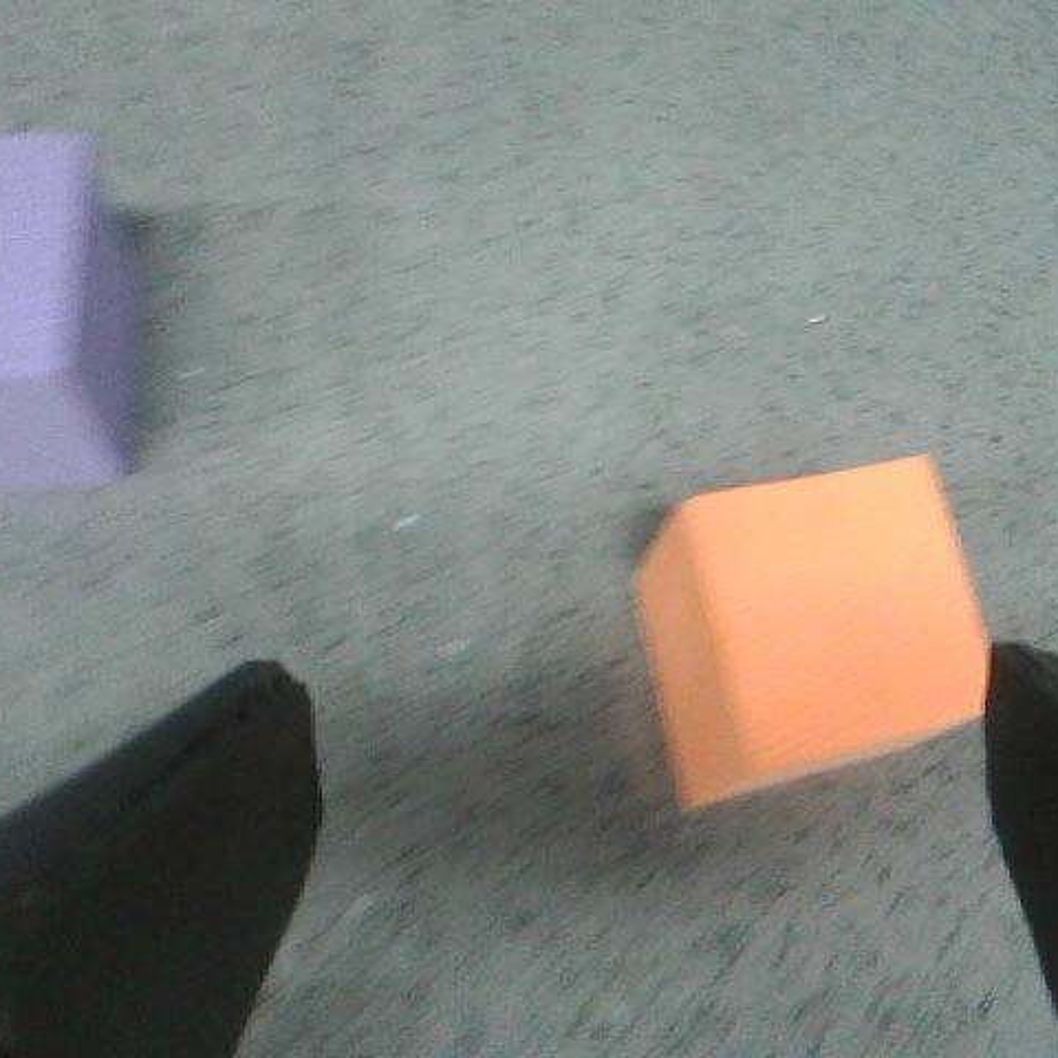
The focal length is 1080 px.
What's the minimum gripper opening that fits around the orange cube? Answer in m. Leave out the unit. 0.083
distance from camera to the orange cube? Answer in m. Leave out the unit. 0.226
